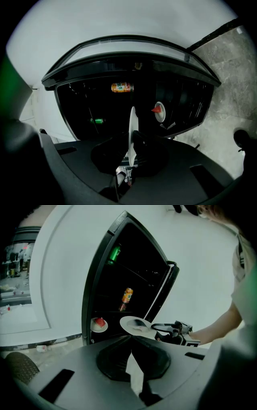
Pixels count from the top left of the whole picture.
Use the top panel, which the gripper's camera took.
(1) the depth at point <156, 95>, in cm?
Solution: 45.5 cm.
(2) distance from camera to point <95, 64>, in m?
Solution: 0.112 m.
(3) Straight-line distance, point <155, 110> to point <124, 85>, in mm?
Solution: 251 mm.
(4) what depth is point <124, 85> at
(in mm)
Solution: 320 mm.
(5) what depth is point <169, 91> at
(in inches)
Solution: 17.9 in.
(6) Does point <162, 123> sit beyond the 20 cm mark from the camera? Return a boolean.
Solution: True
